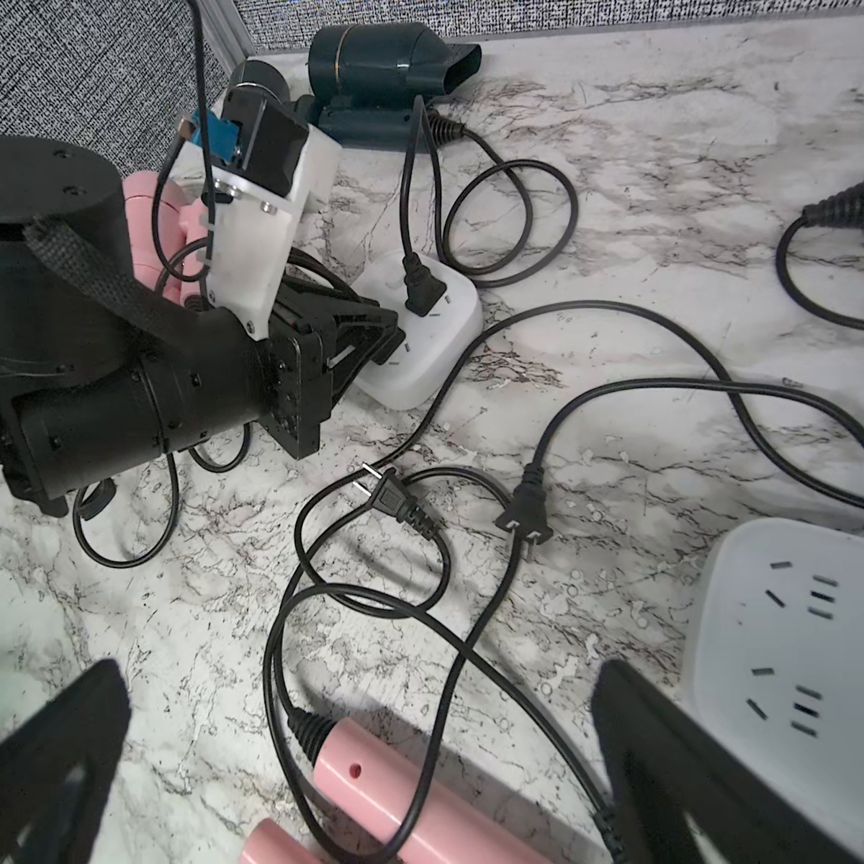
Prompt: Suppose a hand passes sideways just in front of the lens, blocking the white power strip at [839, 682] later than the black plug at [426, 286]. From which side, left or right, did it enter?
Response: left

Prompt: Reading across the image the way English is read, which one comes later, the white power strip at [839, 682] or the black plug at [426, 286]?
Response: the white power strip

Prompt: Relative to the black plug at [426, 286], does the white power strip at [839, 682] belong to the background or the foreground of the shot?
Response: the foreground

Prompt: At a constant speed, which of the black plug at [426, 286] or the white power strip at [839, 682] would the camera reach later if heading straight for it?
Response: the black plug

